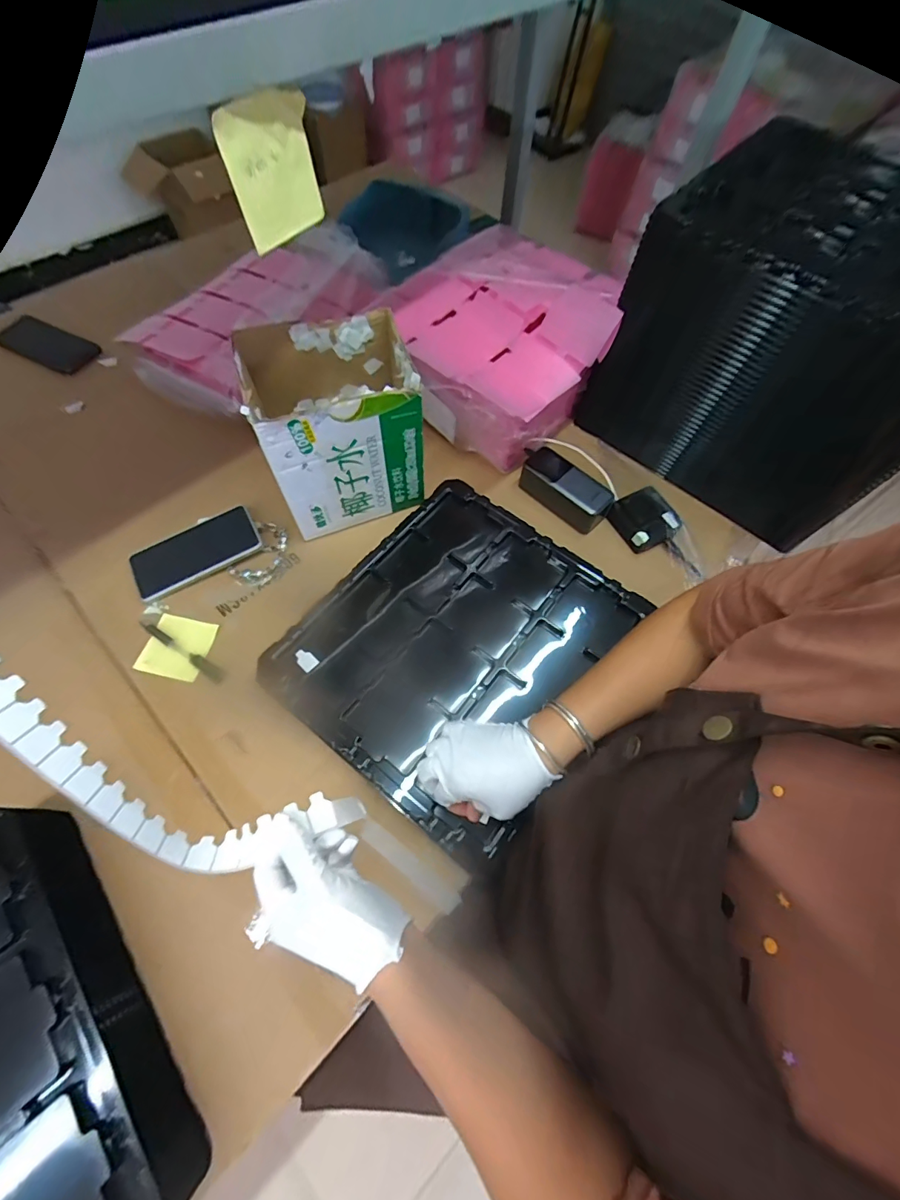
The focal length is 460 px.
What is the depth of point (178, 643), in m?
0.566
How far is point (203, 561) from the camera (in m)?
0.609
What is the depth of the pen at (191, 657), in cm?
56.8
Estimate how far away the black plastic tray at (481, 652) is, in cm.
56.2
